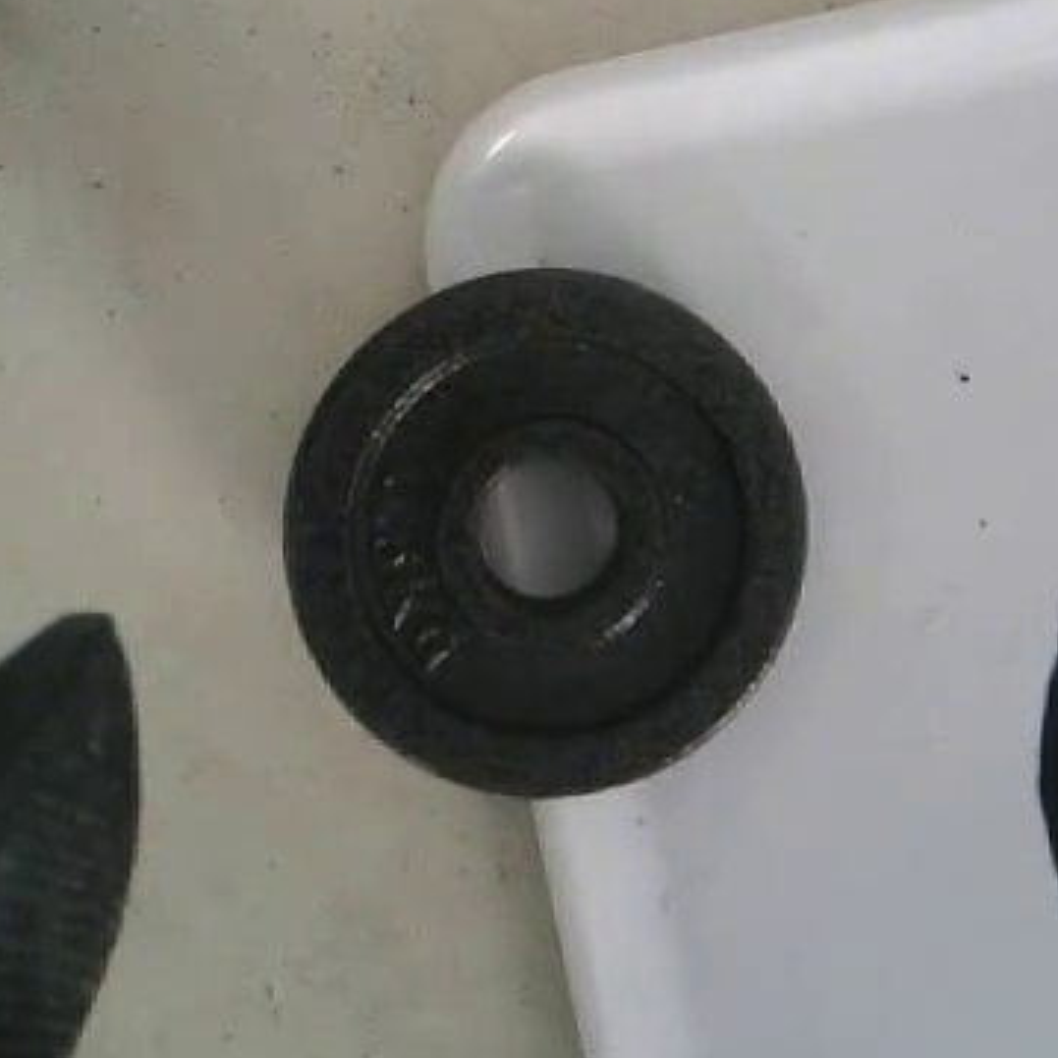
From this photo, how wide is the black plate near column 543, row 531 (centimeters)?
Something like 8.9cm.

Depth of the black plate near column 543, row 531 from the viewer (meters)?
Estimated at 0.259m.

